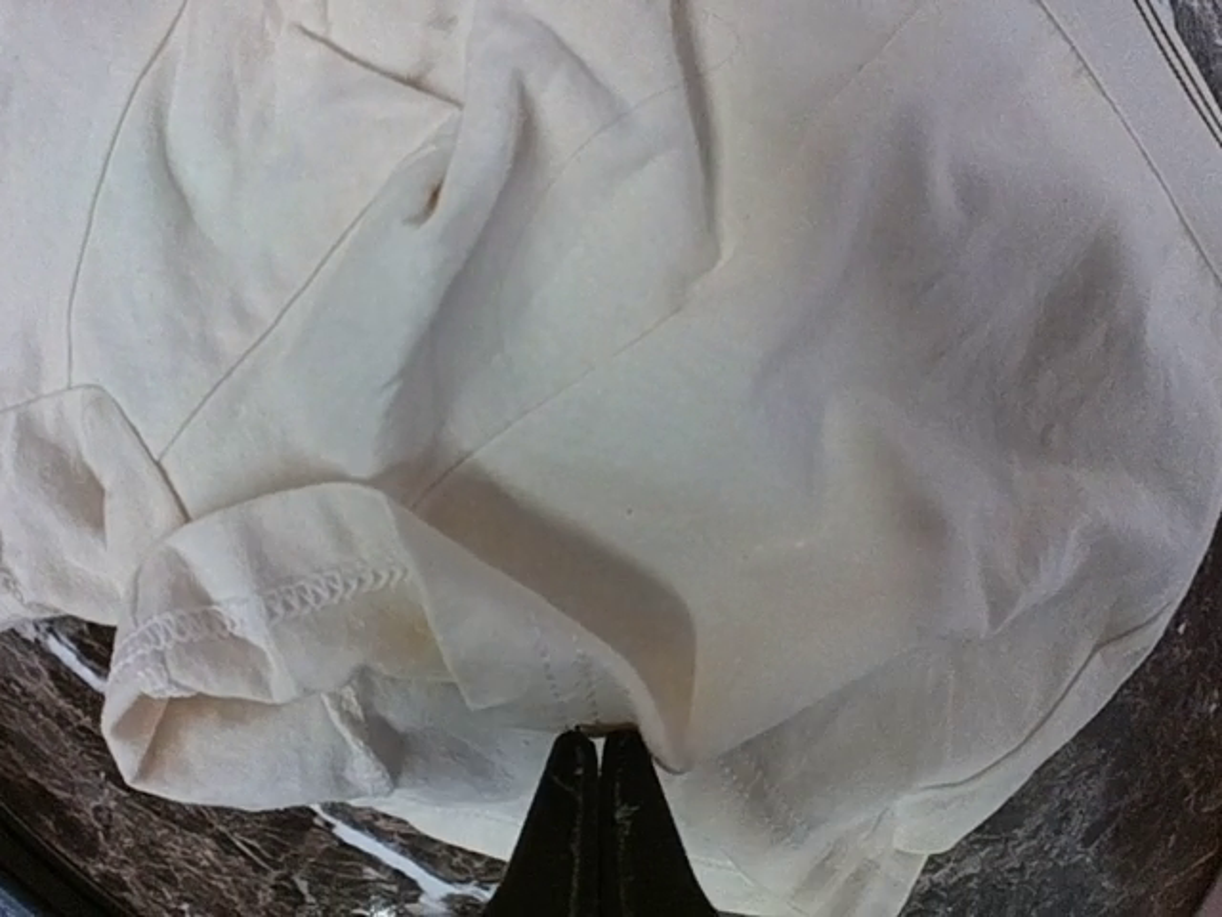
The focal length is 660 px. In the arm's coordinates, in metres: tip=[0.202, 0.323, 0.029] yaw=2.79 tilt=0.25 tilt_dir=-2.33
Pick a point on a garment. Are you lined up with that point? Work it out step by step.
Garment: pixel (715, 373)
Where the gripper would land: (588, 741)
Offset right in the picture ≈ 0.017 m
Offset up in the picture ≈ 0.063 m
Picture right, in the arm's axes = (cos(yaw), sin(yaw)) = (cos(2.79), sin(2.79)) = (-0.939, 0.344)
Picture up, in the arm's axes = (-sin(yaw), cos(yaw)) = (-0.344, -0.939)
Move = offset right × picture right + offset up × picture up = 0.017 × (-0.939, 0.344) + 0.063 × (-0.344, -0.939) = (-0.038, -0.053) m
Target = tip + move = (0.202, 0.323) + (-0.038, -0.053) = (0.164, 0.270) m
Distance to move = √((-0.038)² + (-0.053)²) = 0.065 m
Lined up (within 0.02 m)? 0.065 ≥ 0.02, so no
